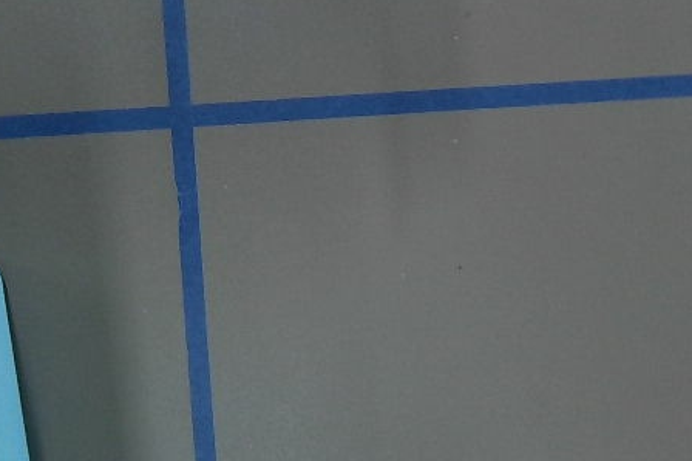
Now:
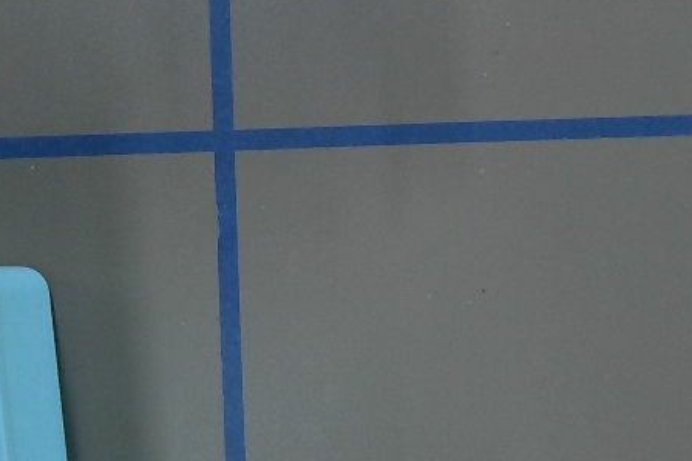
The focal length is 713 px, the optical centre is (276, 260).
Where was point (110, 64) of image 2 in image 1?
[57, 37]
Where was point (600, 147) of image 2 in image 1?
[580, 112]
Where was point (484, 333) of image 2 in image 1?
[461, 312]
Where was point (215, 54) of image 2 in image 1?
[168, 24]
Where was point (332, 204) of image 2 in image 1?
[298, 181]
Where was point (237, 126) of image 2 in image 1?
[194, 100]
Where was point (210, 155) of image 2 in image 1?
[167, 132]
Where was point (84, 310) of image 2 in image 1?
[40, 299]
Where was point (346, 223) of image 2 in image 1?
[314, 200]
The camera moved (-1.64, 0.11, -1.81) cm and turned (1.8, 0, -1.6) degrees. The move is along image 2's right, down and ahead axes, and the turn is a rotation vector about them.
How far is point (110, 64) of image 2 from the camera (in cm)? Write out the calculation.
In image 1: (57, 37)
Lens distortion: small
With the camera's turn undone = (57, 37) rotated by (-1.8, 0, 1.6) degrees = (65, 55)
Shift in x = 65 - 110 = -45 px
Pixels from centre = 65 - 276 = -211 px
Depth = (focal length * move right - pixels from centre * move ahead) / shift = (713 * (-1.64) - (-211) * (-1.81)) / (-45) = (-1169.32 - 381.91) / (-45) = -1551.23 / (-45) = 34.5 cm
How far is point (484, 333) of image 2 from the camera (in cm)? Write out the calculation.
In image 1: (461, 312)
Lens distortion: small
With the camera's turn undone = (461, 312) rotated by (-1.8, 0, 1.6) degrees = (460, 340)
Shift in x = 460 - 484 = -24 px
Pixels from centre = 460 - 276 = 184 px
Depth = (focal length * move right - pixels from centre * move ahead) / shift = (713 * (-1.64) - 184 * (-1.81)) / (-24) = (-1169.32 - (-333.04)) / (-24) = -836.28 / (-24) = 34.8 cm
